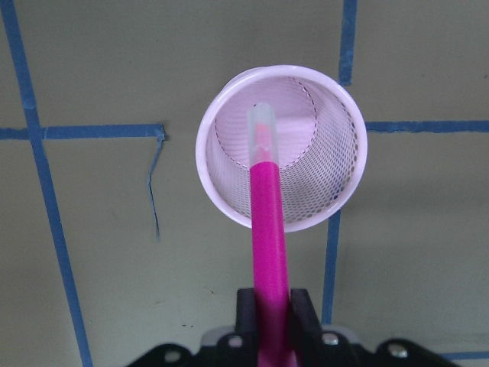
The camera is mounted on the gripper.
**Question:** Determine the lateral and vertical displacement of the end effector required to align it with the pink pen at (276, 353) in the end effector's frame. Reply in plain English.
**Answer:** Aiming the tool tip at the pink pen at (276, 353) without moving forward requires 0.000 meters to the right and 0.007 meters down.

